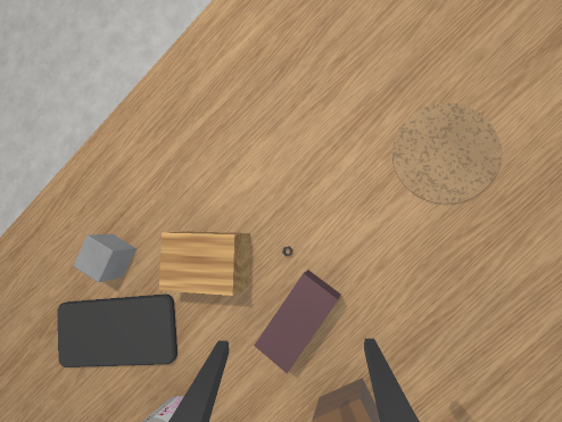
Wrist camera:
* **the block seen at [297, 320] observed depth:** 330 mm
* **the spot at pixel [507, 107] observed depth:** 302 mm
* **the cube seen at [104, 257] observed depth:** 380 mm
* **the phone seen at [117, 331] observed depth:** 407 mm
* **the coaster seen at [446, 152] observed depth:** 314 mm
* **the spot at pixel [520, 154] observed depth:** 298 mm
